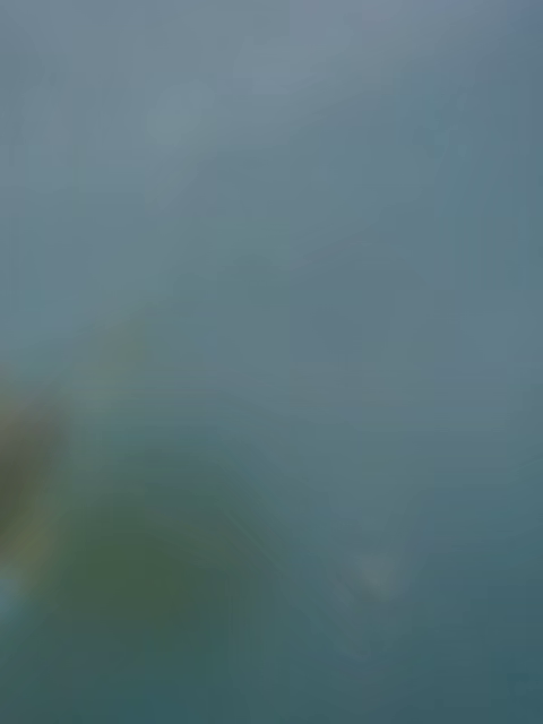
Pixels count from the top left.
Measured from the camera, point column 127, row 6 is 0.074 m away.
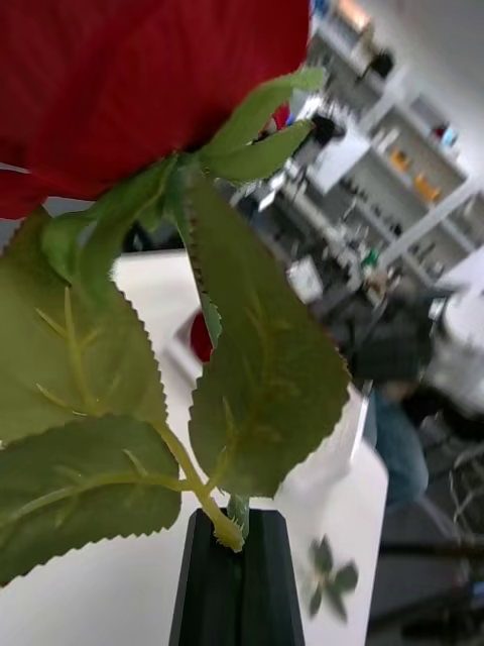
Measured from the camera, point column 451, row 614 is 0.996 m away.
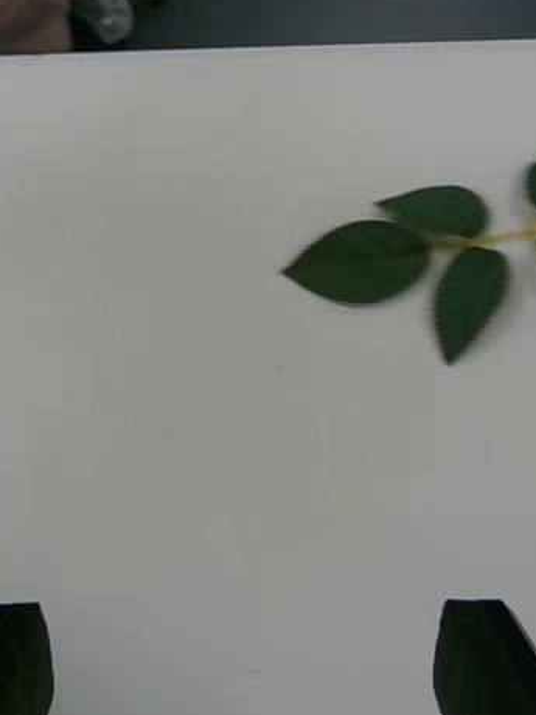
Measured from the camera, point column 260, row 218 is 0.346 m away.
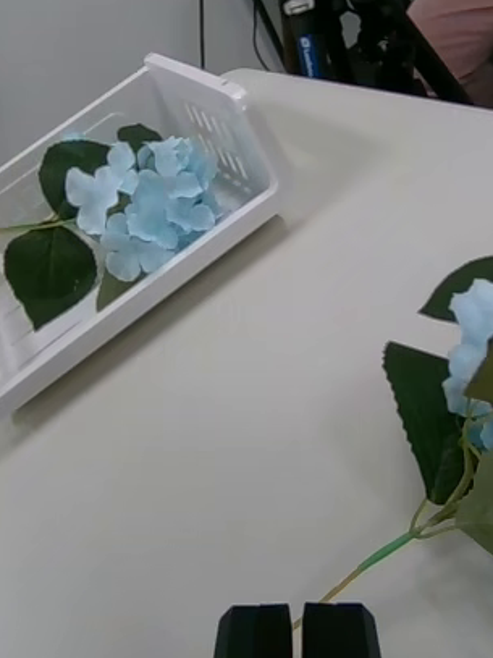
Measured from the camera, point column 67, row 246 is 0.630 m away.
